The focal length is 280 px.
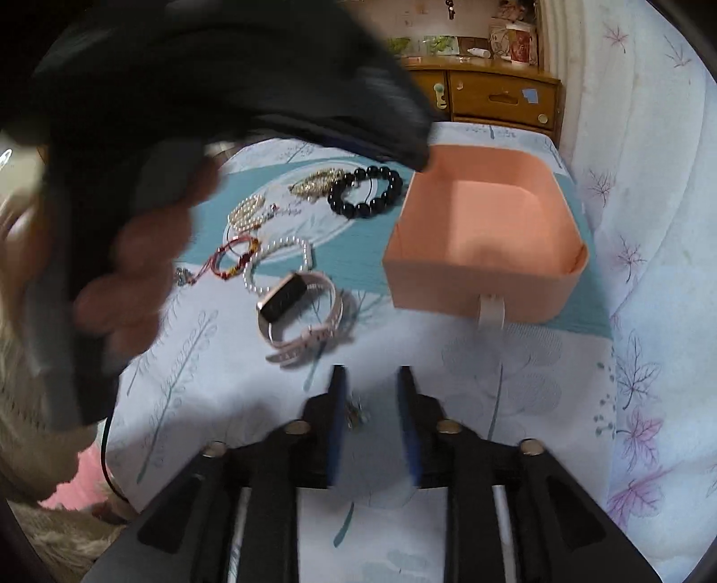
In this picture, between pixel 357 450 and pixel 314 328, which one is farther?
pixel 314 328

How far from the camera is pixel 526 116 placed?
1.936ft

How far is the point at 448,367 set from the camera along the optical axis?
0.164 m

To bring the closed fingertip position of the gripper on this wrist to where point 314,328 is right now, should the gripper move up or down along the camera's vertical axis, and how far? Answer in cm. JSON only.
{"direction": "up", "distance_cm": 2.4}

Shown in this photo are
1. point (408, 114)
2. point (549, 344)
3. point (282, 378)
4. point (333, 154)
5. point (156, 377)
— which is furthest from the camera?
point (333, 154)

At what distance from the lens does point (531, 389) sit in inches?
5.62

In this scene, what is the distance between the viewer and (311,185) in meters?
0.315

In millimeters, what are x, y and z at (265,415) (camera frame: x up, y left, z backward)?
(-74, 72, -170)

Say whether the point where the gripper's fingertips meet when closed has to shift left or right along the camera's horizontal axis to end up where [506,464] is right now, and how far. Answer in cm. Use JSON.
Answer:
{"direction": "right", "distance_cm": 3.9}

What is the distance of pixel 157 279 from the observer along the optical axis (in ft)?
0.215

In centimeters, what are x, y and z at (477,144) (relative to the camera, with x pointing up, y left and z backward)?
(23.8, -15.6, -32.5)

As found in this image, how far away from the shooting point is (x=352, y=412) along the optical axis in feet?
0.526

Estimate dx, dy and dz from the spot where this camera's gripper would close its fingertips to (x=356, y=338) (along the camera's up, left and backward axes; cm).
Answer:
(1.6, 1.0, -6.1)

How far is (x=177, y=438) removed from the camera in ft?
0.553

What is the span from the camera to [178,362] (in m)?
0.213

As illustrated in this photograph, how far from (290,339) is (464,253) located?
0.154 meters

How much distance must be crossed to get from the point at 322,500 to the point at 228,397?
105 mm

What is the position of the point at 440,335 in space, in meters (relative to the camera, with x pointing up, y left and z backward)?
(-0.018, -0.047, -0.178)

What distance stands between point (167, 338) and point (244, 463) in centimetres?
24.8

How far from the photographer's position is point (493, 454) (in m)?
0.068

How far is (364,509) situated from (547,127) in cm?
99.1

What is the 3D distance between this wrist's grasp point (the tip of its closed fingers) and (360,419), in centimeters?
4.2

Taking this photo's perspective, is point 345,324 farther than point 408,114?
Yes

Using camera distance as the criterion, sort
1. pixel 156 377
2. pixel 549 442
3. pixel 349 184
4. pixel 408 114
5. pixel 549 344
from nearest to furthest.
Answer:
pixel 408 114, pixel 549 442, pixel 549 344, pixel 156 377, pixel 349 184

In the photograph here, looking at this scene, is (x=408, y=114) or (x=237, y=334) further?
(x=237, y=334)

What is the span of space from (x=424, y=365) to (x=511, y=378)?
57 millimetres

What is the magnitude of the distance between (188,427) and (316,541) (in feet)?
0.445
